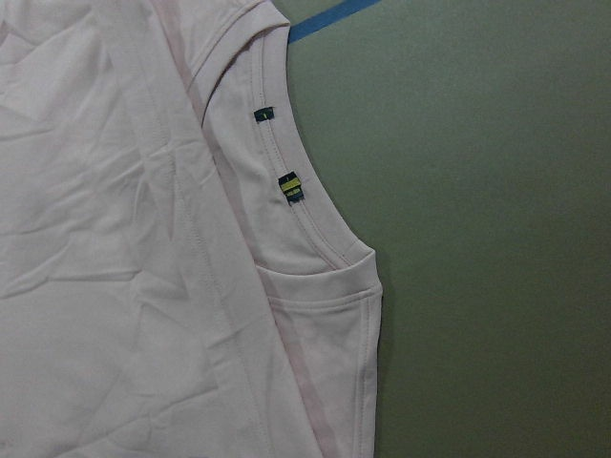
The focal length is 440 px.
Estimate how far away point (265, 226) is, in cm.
27.9
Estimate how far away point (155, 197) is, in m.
0.296
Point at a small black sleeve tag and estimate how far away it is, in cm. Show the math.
Position in the image: (289, 183)
Edges: (285, 176), (298, 199)
Size in pixels = sqrt((298 - 285)^2 + (199 - 176)^2) = 26 px
Real size: about 1.7 cm
Distance from the camera = focal length * real size / size in pixels = 440 * 1.7 / 26 = 28.8 cm
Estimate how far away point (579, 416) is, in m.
0.231
